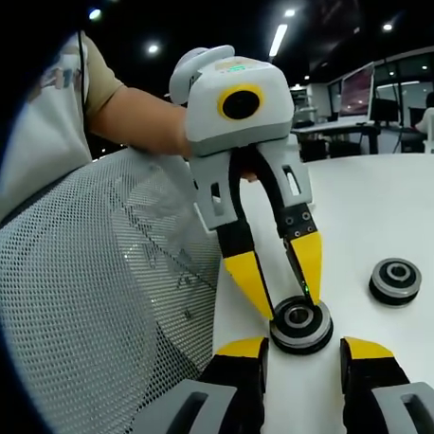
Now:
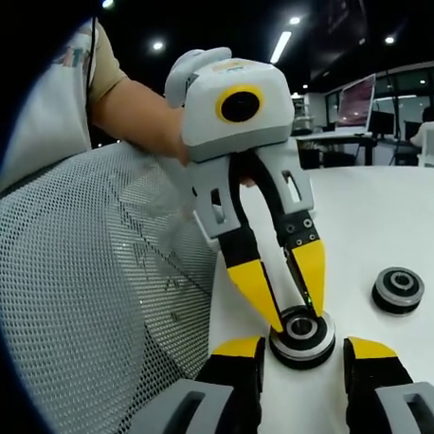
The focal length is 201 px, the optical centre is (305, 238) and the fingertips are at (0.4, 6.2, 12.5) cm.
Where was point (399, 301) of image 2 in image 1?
[395, 293]
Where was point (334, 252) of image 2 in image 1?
[331, 243]
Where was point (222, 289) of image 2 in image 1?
[224, 283]
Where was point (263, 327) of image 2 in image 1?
[259, 319]
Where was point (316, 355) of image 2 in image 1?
[312, 342]
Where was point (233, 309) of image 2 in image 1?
[234, 303]
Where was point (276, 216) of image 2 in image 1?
[276, 209]
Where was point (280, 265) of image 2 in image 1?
[279, 256]
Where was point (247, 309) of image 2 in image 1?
[242, 300]
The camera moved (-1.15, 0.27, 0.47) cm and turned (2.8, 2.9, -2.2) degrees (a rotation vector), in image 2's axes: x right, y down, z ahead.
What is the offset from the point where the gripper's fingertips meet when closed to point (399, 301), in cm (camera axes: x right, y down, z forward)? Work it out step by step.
Same point in image 1: (395, 293)
Lens distortion: too large to triangulate
Estimated depth ≈ 13.1 cm
Right of the camera ≈ 6.9 cm
Down from the camera ≈ 4.6 cm
Offset = (right, down, depth) - fingertips = (6.9, 4.6, 13.1) - (0.4, 6.2, 12.5) = (6.5, -1.6, 0.6) cm
Would closing now pinch that exact spot? no
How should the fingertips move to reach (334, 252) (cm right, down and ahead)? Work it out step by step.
Same point in image 1: (331, 243)
Lens distortion: too large to triangulate
Estimated depth ≈ 21.7 cm
Right of the camera = (x - centre x) × depth / focal length = (334 - 305) × 21.7 / 201 = 3.1 cm
Down from the camera = (y - centre y) × depth / focal length = (252 - 238) × 21.7 / 201 = 1.5 cm
Offset = (right, down, depth) - fingertips = (3.1, 1.5, 21.7) - (0.4, 6.2, 12.5) = (2.7, -4.7, 9.2) cm
Would closing now pinch that exact spot? no
